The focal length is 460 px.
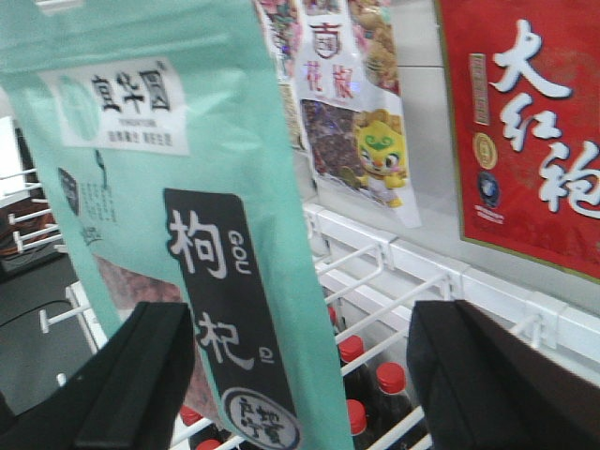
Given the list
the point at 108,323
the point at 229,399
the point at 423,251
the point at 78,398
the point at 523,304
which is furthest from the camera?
the point at 423,251

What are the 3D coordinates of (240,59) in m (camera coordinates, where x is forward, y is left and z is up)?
(0.099, 0.013, 0.033)

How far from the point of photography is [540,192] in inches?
11.33

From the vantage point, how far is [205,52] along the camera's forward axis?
10.3cm

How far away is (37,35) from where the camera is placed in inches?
5.29

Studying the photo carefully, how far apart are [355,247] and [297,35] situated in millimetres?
270

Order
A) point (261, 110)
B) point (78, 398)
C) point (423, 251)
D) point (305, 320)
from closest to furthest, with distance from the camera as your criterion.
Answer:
point (78, 398), point (261, 110), point (305, 320), point (423, 251)

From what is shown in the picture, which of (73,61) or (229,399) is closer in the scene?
(73,61)

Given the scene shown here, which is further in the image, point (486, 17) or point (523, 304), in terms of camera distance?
point (523, 304)

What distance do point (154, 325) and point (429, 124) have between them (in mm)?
353

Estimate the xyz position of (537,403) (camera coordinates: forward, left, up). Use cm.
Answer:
(7.4, -3.8, -3.1)

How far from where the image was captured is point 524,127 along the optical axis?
0.915 feet

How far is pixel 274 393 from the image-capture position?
141mm

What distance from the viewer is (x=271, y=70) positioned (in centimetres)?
9.9

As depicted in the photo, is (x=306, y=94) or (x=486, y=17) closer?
(x=486, y=17)

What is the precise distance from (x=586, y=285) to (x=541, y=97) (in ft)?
0.525

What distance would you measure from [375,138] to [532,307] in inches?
7.48

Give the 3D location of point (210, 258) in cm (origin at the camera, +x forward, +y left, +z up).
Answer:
(13.2, 2.5, -1.3)

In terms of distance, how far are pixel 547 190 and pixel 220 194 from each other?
0.238 meters

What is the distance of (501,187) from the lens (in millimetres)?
312

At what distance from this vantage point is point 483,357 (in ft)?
0.295

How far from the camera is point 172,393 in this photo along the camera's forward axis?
0.304 feet
